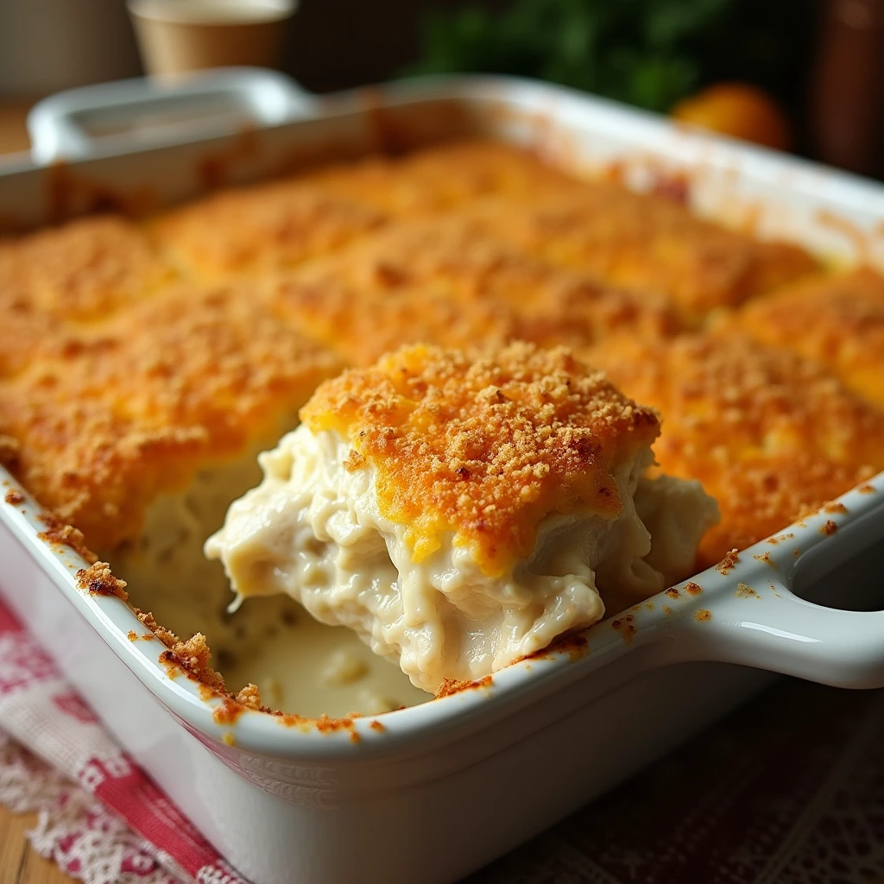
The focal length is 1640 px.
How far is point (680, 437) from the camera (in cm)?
59.7
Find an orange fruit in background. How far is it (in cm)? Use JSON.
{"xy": [737, 114], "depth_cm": 93.7}
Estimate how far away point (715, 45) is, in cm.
100.5
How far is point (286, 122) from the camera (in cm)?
85.1
